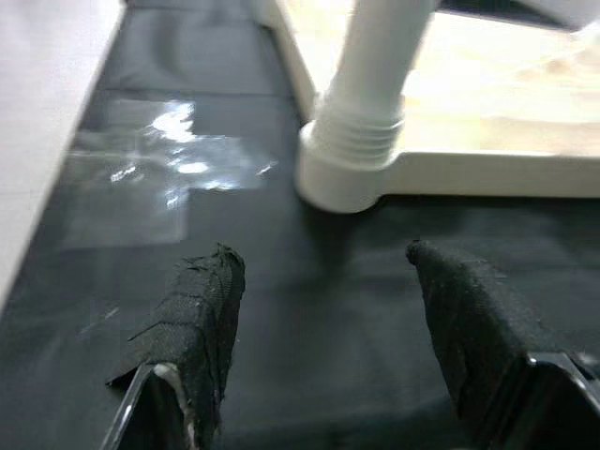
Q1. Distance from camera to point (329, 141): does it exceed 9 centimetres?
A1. yes

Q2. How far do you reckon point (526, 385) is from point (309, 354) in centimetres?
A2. 11 centimetres

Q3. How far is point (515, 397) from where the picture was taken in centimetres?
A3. 6 centimetres

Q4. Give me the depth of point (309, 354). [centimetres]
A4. 16 centimetres

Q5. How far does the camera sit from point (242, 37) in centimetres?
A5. 36 centimetres

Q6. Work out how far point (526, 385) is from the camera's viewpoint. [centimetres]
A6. 6 centimetres

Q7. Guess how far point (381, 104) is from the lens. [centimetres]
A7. 19 centimetres

